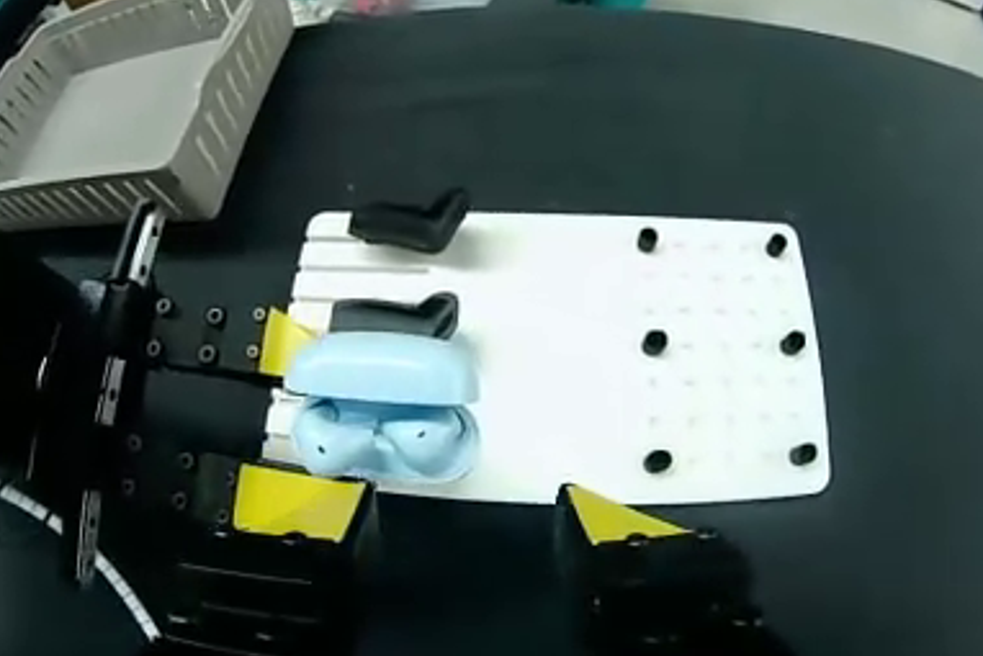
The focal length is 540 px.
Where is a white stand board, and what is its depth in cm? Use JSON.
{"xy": [714, 297], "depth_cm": 27.6}
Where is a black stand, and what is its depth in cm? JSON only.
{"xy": [410, 219], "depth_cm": 28.5}
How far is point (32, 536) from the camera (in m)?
0.255
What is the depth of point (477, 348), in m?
0.279
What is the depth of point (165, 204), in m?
0.326
